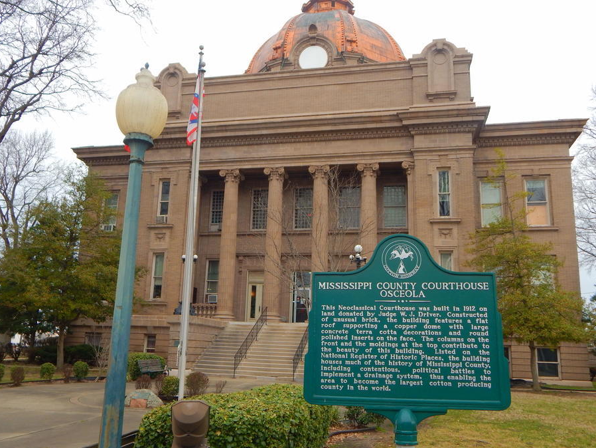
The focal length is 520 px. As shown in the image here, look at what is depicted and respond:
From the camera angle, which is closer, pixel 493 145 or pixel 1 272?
pixel 1 272

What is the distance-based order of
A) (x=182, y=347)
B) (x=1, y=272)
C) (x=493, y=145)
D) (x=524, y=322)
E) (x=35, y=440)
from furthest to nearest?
1. (x=493, y=145)
2. (x=1, y=272)
3. (x=524, y=322)
4. (x=182, y=347)
5. (x=35, y=440)

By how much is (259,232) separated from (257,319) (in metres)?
6.49

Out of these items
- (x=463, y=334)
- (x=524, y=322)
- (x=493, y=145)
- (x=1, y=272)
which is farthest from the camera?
(x=493, y=145)

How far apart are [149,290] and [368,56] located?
23015mm

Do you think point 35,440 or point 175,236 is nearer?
point 35,440

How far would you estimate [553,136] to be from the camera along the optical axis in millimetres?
29658

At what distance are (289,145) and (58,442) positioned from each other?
77.5 feet

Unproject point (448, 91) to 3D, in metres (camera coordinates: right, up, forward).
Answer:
(8.41, 7.41, 29.48)

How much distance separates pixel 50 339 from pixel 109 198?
9379 mm

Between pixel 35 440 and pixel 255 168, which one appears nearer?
pixel 35 440

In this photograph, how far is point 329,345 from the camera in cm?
562

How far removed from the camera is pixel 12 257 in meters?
24.4

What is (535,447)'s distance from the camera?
10091mm

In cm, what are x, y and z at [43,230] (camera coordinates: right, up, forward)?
(-1267, -35, 2595)

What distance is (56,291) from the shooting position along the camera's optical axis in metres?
25.2

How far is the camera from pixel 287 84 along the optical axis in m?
32.9

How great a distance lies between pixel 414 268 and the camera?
5.66m

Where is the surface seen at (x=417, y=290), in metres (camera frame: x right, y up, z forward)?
(1.28, -0.71, 5.61)

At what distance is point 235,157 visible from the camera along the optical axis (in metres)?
31.9

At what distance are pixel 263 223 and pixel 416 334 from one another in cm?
2795

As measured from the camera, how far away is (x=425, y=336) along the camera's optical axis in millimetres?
5448

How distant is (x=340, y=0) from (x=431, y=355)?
157 ft
